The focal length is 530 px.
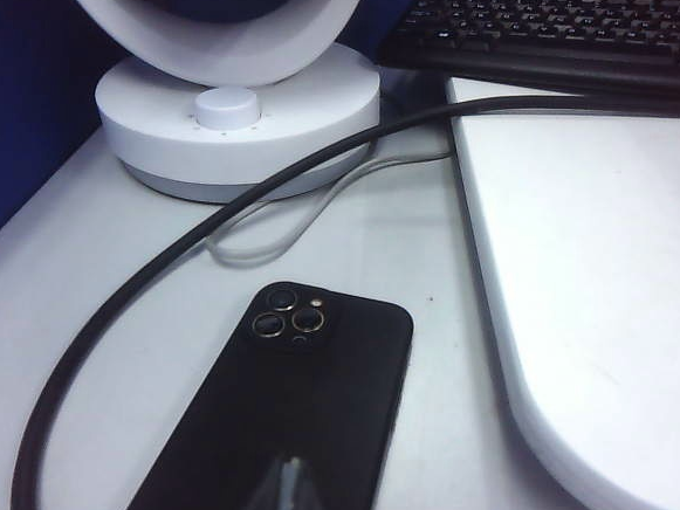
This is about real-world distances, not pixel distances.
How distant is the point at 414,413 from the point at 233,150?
0.19 meters

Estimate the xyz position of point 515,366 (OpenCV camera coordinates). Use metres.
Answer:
(0.062, 0.039, 0.188)

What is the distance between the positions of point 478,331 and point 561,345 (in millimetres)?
63

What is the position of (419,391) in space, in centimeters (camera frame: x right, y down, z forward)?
(3.4, 5.9, 22.9)

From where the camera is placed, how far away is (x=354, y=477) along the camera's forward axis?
18.6cm

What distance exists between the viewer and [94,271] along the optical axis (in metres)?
0.29

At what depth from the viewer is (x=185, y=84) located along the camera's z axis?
1.209ft

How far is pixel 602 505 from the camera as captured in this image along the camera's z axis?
155 millimetres

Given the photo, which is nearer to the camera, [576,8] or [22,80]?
[22,80]

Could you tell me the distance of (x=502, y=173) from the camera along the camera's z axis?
28.1 centimetres

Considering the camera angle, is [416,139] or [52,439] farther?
[416,139]

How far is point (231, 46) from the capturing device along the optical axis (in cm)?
35.4

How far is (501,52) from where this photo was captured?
0.37m

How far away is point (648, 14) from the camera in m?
0.40

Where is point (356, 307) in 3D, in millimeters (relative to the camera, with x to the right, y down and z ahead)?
(8, 24, 249)

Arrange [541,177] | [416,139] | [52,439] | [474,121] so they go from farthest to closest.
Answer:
[416,139] > [474,121] > [541,177] > [52,439]

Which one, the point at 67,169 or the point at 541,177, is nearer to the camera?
the point at 541,177

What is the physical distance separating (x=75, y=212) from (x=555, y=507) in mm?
306

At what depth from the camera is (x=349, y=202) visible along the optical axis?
341mm

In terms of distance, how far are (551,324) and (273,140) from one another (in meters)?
0.19

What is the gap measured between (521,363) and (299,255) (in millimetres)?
149

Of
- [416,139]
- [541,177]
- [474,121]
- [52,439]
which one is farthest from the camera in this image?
[416,139]

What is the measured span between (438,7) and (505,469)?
368 millimetres
